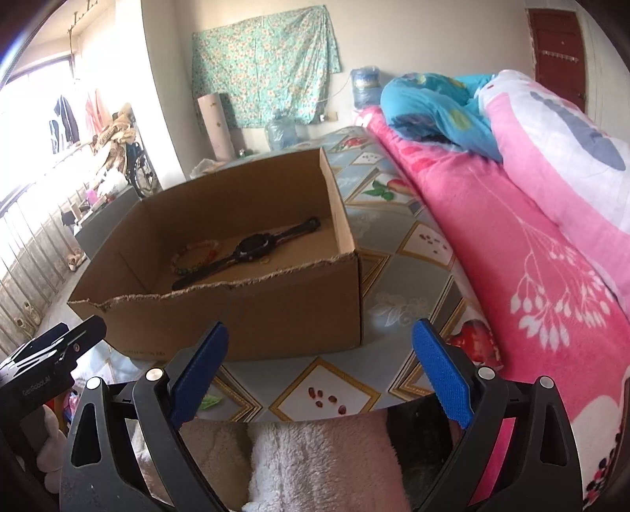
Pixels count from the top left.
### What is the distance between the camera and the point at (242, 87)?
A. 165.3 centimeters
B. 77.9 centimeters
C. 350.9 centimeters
A.

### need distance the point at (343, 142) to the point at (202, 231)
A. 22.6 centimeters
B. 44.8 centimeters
B.

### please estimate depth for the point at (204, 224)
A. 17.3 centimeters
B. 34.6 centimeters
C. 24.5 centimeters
B.

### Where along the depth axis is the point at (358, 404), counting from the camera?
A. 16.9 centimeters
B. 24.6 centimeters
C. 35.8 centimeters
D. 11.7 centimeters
A.

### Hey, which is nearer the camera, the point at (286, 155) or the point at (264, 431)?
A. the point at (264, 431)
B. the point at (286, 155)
A.

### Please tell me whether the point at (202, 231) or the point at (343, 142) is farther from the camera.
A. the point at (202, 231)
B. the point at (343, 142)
B.

